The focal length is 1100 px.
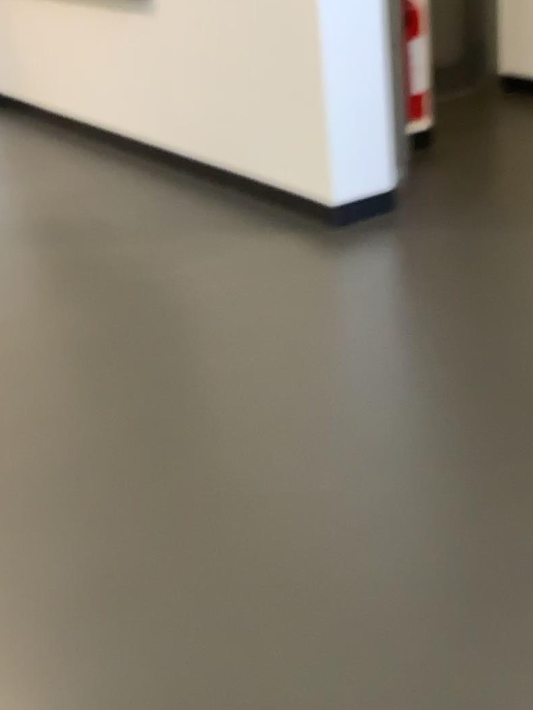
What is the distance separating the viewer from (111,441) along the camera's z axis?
2.86m

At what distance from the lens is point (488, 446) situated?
2673mm

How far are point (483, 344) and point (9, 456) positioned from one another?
4.44ft

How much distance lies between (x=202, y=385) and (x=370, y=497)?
76cm

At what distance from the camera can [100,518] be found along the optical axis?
254 cm

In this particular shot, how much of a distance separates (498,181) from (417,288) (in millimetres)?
1248

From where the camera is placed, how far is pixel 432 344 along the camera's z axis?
10.6ft

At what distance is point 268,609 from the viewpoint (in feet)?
7.22

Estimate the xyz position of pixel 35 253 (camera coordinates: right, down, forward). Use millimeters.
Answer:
(-880, -389, 4219)

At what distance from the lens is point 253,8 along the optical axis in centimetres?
413

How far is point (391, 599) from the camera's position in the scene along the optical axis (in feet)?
7.19

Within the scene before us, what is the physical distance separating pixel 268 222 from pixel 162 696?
258 cm

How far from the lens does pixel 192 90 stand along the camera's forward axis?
4.73m

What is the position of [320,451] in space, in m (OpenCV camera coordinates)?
(0.13, 0.24, 2.72)

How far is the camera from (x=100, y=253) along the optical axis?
4169 mm

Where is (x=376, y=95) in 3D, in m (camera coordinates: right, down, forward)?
(0.43, -1.03, 4.27)
